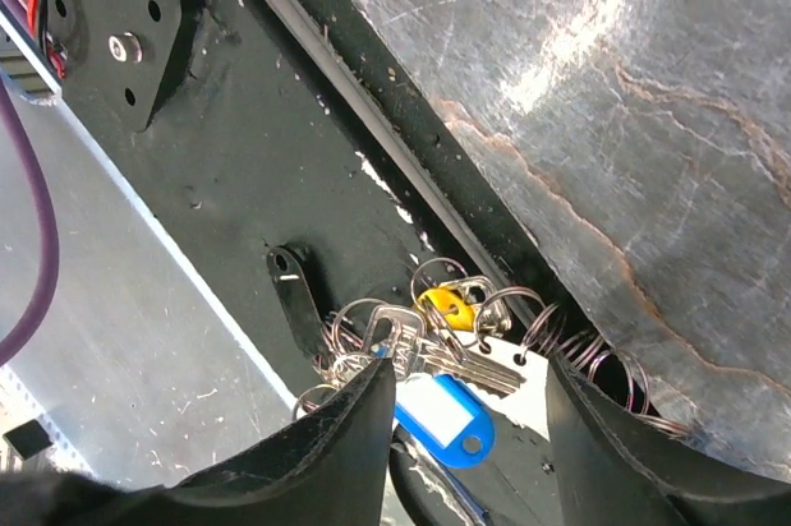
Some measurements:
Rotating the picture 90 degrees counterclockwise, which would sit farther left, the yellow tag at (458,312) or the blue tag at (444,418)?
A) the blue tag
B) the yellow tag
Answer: B) the yellow tag
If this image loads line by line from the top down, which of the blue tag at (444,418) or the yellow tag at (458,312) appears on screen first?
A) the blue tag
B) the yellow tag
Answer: B) the yellow tag
